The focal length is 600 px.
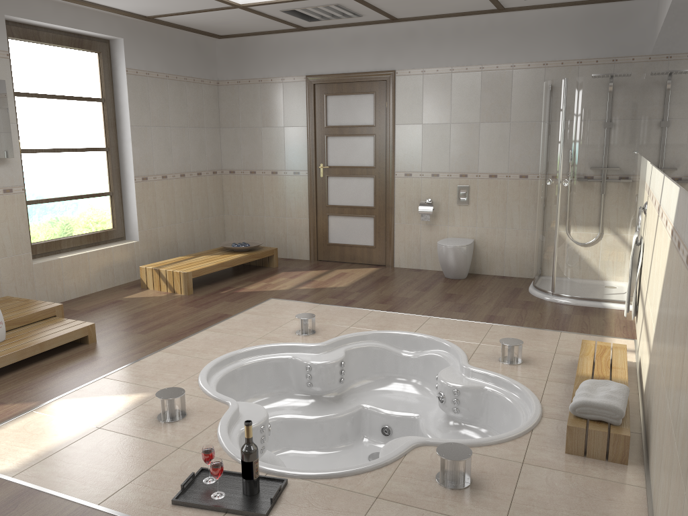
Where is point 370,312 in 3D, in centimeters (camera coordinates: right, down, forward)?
(22, 46, 497)

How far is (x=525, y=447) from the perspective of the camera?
110 inches

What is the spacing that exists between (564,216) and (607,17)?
194 cm

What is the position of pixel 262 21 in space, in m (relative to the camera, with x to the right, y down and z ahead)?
(-0.83, -2.40, 6.05)

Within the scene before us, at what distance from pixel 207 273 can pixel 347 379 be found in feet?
7.02

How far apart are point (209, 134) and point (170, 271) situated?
2.22 metres

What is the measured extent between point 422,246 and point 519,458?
4.00 meters

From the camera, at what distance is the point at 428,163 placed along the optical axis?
635 centimetres

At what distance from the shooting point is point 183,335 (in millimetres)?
4431

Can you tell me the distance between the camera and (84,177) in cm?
575

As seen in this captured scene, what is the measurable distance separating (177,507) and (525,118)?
4885 millimetres

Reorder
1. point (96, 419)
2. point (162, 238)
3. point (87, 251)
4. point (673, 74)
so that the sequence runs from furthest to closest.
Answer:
point (162, 238) > point (87, 251) > point (96, 419) > point (673, 74)

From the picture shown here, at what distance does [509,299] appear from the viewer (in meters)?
5.32

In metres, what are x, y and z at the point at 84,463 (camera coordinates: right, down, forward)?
(-1.17, 0.92, 2.68)

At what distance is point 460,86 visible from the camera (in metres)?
6.06

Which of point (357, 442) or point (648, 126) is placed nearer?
point (648, 126)

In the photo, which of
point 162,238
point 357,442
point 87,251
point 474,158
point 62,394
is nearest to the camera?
point 62,394

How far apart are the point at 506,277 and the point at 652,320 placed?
3.18m

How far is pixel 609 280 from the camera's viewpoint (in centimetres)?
500

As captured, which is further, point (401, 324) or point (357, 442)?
point (401, 324)

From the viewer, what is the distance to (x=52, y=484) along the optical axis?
252 centimetres

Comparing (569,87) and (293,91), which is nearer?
(569,87)

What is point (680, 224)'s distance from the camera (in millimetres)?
2118
